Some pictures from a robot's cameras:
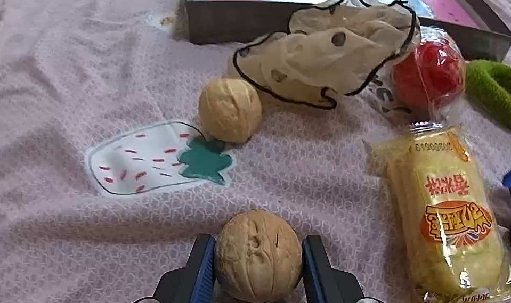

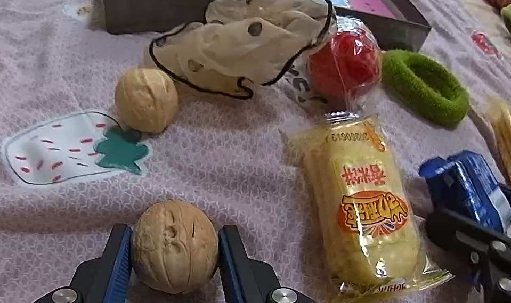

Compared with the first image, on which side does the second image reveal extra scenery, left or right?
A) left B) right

B)

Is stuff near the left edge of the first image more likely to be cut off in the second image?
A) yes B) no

A)

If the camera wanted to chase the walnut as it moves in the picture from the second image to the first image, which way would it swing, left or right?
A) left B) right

B)

